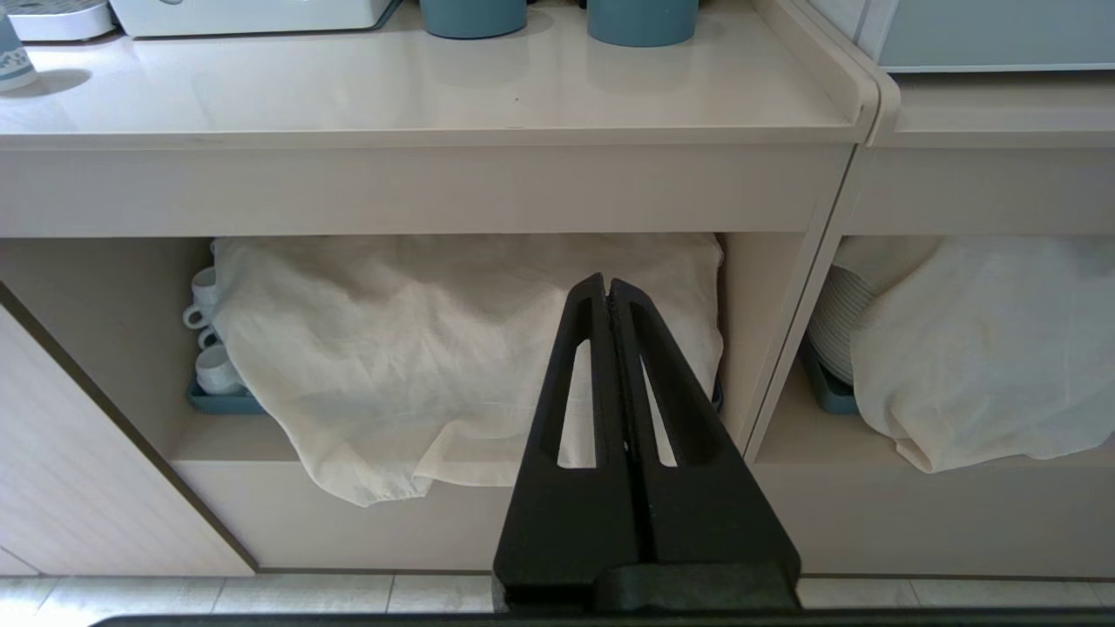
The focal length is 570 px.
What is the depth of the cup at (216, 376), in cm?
86.1
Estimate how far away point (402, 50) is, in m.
0.601
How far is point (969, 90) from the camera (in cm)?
50.0
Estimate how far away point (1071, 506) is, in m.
0.861
